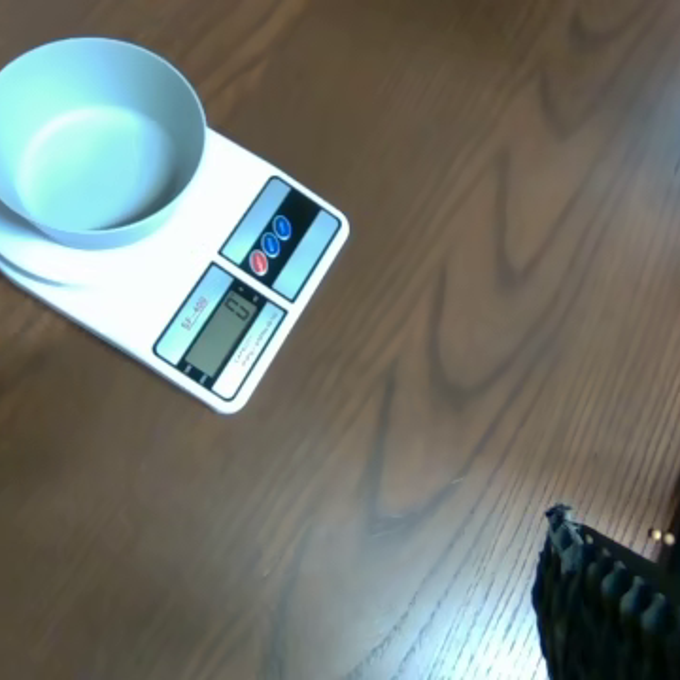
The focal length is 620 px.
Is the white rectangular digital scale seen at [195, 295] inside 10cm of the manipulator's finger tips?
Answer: Nope.
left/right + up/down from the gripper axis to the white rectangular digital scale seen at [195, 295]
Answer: Left 3.6cm, down 6.4cm.
